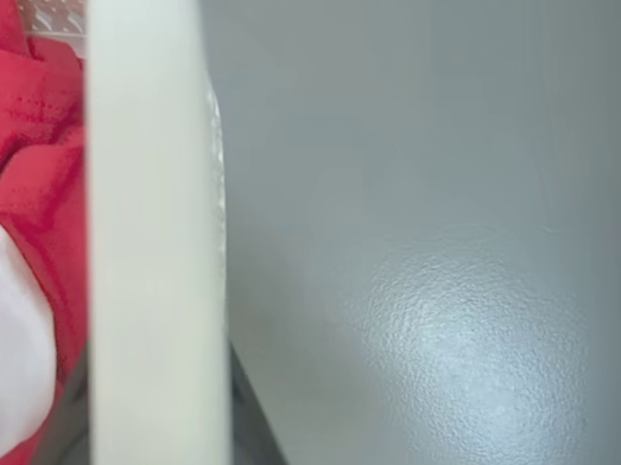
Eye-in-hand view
<question>Need to know if the spot at (16, 144) is further from the camera than the spot at (495, 64). Reply YES or NO.</question>
<answer>NO.</answer>
<question>between the spot at (11, 332) and the spot at (317, 177) which is further from camera</question>
<answer>I'd go with the spot at (317, 177).</answer>
<question>What is the distance between the camera and the spot at (44, 361)?</question>
<answer>I'd estimate 0.136 metres.</answer>
<question>Range to the spot at (233, 65)?</question>
<answer>0.199 metres, roughly.</answer>
